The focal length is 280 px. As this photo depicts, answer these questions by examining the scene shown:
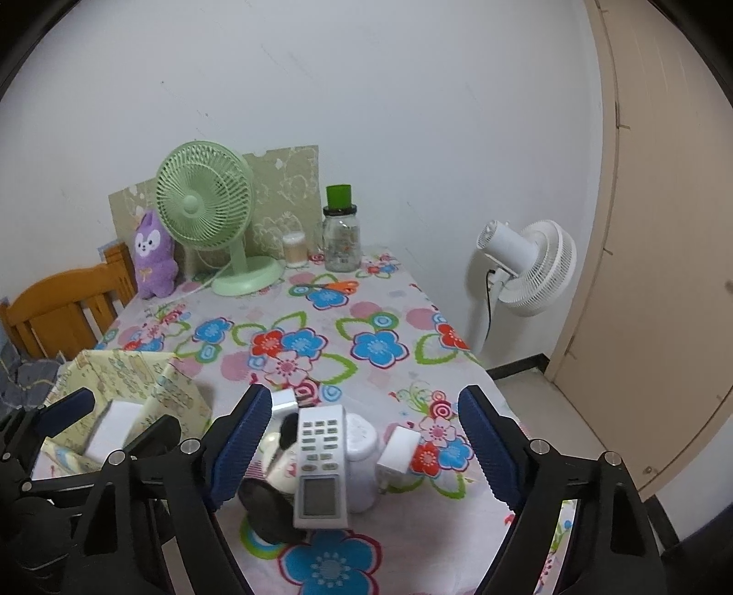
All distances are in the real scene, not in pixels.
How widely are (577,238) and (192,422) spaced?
1.295 m

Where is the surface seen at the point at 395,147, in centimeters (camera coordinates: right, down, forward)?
(7.9, -41.3, 61.2)

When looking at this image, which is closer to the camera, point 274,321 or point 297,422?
point 297,422

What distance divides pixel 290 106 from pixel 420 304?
1.756ft

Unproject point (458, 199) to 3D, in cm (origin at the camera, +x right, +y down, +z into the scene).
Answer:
(26.7, -32.0, 71.6)

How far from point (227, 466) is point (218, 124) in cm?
70.7

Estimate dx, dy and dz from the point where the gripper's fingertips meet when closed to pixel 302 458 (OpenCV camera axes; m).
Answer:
(-0.055, 0.090, 0.089)

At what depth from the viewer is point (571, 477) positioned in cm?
5.4

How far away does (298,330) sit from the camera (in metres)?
0.433

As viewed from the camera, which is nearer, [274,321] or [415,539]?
[415,539]

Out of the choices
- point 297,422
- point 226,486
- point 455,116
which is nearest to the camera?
point 226,486

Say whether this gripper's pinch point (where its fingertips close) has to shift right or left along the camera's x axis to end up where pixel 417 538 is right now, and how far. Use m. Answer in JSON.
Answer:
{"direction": "right", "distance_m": 0.044}

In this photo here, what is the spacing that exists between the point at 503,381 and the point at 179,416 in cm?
135.6

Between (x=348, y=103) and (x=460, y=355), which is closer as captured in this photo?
(x=460, y=355)

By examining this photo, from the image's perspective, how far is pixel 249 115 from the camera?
49.3 cm

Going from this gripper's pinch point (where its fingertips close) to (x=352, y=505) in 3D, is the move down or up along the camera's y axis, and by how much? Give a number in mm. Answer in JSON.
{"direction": "down", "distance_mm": 133}

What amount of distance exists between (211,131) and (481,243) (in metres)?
0.734

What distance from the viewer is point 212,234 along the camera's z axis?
0.440 m

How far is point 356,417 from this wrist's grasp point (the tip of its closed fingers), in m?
0.160

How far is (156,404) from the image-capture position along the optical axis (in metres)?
0.192

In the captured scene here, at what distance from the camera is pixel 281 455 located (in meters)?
0.242

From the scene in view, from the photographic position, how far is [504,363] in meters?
1.194

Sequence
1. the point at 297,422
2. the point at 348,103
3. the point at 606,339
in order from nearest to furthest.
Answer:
the point at 297,422 < the point at 348,103 < the point at 606,339

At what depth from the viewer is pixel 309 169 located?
60.1 cm

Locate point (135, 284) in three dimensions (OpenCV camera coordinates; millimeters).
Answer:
(-636, -81, 591)

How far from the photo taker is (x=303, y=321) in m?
0.454

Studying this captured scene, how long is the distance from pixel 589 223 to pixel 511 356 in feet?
2.313
